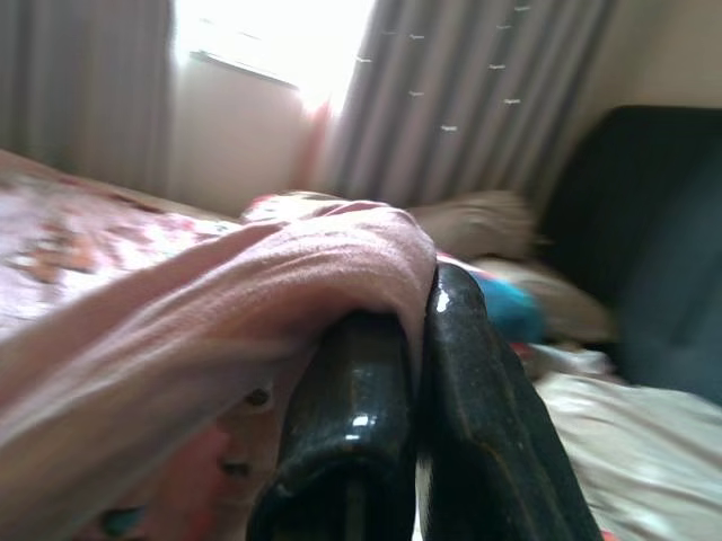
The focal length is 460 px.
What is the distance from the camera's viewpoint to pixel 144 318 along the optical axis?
84 millimetres

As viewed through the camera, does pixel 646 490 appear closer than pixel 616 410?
Yes

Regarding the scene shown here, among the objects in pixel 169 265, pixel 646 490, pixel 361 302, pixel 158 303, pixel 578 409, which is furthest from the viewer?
pixel 578 409

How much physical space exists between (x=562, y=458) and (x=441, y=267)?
0.038m

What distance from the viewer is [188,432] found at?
0.233 feet

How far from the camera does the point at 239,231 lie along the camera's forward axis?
0.109m

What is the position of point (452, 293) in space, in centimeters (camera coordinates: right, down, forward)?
(1.6, 0.4, 7.3)

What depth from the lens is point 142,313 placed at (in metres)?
0.088

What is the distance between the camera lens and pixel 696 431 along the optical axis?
85.8 centimetres

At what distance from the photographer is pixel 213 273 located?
0.081 m

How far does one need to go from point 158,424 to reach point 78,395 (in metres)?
0.015

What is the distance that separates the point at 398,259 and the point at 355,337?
0.018 m

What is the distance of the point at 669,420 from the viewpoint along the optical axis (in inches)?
34.54

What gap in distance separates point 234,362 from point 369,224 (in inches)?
1.43

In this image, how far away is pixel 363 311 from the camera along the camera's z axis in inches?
2.61

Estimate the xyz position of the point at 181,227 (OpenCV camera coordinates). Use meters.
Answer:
(-0.451, -0.101, 1.159)

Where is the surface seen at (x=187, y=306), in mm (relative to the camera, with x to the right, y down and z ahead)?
(-29, 7, 77)

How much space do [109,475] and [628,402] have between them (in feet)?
3.403

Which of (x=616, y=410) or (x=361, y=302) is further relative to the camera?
(x=616, y=410)

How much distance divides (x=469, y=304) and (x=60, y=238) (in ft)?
3.582

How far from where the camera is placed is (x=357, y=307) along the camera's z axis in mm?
66

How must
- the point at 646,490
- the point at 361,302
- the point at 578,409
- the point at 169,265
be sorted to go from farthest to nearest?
the point at 578,409, the point at 646,490, the point at 169,265, the point at 361,302
